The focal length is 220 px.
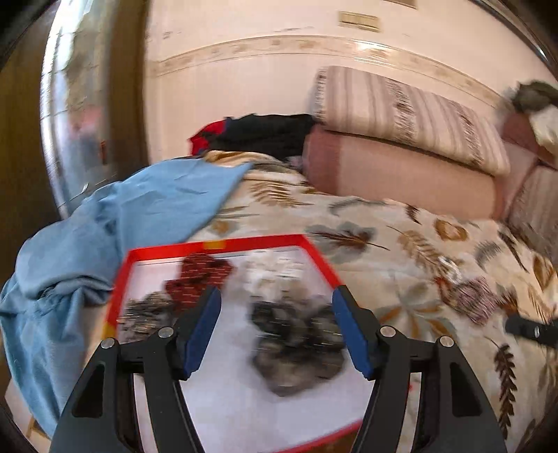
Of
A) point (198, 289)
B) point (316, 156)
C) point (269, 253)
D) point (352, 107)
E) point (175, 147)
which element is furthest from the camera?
point (175, 147)

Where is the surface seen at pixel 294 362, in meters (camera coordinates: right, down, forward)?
(0.013, 0.102, 0.147)

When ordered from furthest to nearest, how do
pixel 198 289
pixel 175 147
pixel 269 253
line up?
pixel 175 147
pixel 269 253
pixel 198 289

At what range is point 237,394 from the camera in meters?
0.145

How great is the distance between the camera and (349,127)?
534 mm

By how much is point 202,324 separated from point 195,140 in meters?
0.949

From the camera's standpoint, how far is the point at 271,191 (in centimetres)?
53.7

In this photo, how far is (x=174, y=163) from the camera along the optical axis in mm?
598

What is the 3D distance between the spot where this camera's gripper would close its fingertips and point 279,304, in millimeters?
62

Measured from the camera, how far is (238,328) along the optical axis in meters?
0.205

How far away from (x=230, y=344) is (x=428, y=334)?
9.41 inches

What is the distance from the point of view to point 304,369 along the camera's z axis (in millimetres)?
146

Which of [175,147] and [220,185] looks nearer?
[220,185]

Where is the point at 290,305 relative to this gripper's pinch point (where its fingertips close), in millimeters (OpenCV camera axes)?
(12, 30, 55)

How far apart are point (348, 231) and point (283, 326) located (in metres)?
0.289

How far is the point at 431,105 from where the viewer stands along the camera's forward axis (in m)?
0.487

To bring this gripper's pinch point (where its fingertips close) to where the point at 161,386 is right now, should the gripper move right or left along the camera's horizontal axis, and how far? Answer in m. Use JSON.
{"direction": "left", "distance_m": 0.035}

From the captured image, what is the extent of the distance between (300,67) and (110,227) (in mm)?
877

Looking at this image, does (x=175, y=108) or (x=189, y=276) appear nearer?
(x=189, y=276)

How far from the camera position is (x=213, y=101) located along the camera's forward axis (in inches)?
33.13

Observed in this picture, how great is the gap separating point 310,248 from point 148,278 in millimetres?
233

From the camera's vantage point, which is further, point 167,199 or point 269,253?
point 167,199

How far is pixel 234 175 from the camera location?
0.554 m

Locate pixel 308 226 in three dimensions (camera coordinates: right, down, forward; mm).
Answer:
(59, -13, 412)

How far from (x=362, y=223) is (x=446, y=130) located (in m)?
0.449

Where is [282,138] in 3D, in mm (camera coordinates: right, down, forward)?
(16, -333, 703)

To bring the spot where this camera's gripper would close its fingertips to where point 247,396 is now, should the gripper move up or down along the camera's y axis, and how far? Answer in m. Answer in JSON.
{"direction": "down", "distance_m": 0.106}
